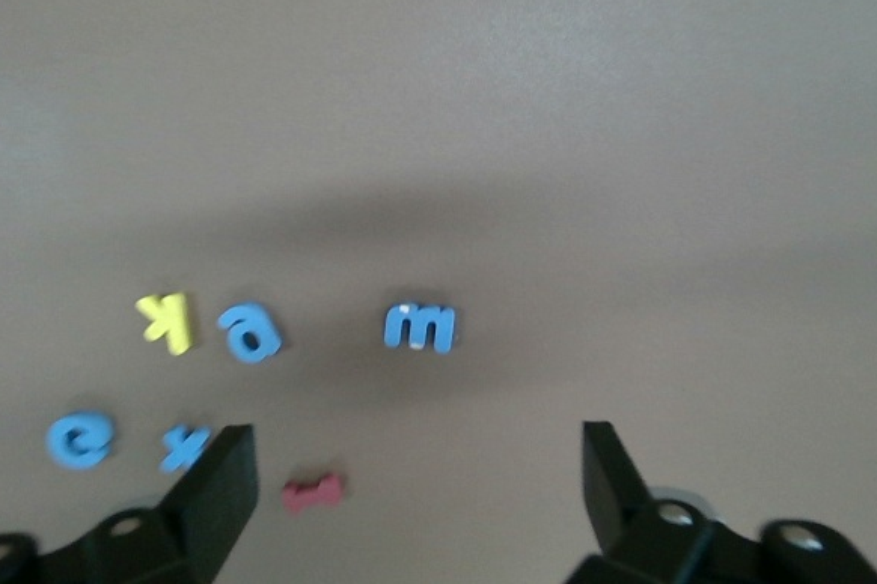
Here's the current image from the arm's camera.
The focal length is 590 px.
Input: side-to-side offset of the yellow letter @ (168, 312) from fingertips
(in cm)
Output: 14.5 to the left
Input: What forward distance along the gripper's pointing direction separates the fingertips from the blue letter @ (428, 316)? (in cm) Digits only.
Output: 15.3
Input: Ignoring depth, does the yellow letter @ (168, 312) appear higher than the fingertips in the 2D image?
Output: Yes.
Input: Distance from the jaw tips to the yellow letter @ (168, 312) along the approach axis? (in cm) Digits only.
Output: 15.4
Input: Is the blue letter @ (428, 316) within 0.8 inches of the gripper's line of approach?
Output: Yes.
